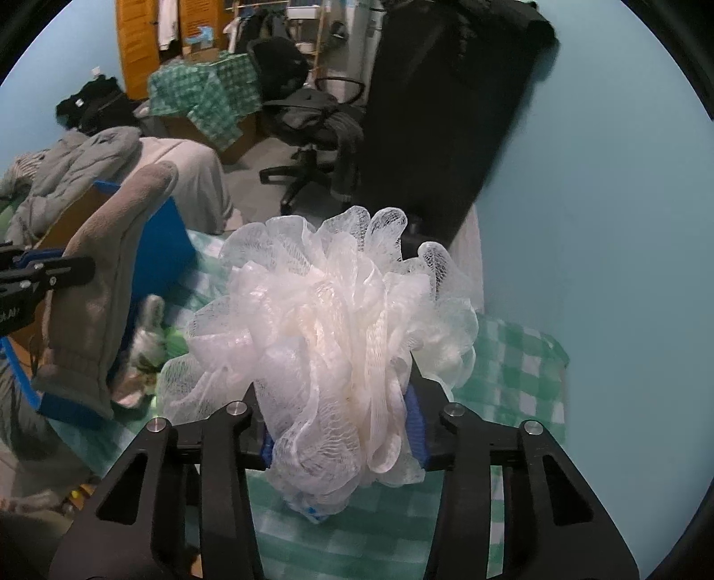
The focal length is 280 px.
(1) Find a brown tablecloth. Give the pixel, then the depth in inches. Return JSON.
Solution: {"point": null, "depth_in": null}
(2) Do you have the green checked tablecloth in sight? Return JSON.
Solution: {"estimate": true}
